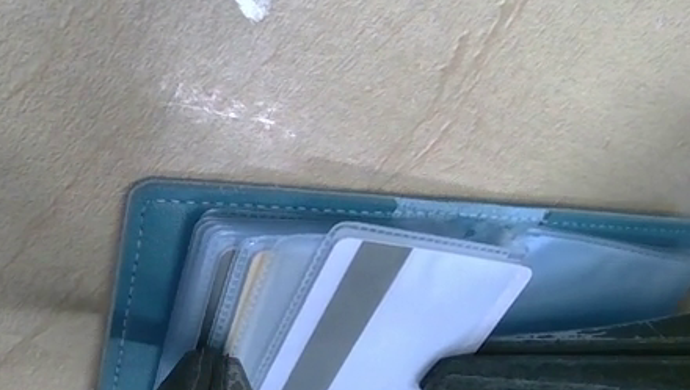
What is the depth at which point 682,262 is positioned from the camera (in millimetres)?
206

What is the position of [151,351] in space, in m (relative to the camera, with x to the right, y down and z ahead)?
(-0.045, 0.036, 0.150)

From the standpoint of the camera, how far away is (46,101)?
11.0 cm

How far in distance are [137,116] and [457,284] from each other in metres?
0.086

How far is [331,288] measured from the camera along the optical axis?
149 millimetres

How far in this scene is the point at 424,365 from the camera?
0.176m

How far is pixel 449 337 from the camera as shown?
173 mm

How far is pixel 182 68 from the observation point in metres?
0.117

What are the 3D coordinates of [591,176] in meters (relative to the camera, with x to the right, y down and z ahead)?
(0.060, -0.004, 0.177)

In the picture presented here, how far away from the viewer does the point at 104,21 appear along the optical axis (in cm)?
10.7

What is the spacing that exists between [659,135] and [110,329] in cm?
13.9

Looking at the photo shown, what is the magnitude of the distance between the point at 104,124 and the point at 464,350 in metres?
0.109

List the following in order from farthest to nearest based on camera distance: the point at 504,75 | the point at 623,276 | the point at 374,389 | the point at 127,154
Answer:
1. the point at 623,276
2. the point at 374,389
3. the point at 504,75
4. the point at 127,154

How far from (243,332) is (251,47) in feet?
0.204

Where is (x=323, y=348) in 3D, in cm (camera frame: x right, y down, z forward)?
(-0.5, 3.6, 15.8)

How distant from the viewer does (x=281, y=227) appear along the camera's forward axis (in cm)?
14.1

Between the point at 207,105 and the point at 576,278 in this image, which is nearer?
the point at 207,105

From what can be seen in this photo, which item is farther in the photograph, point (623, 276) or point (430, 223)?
point (623, 276)

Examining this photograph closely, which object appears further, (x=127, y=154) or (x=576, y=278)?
(x=576, y=278)

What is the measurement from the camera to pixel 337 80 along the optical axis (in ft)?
0.432

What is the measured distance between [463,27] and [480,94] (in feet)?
0.056

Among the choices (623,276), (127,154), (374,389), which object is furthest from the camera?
(623,276)

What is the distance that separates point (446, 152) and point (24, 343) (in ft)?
0.333
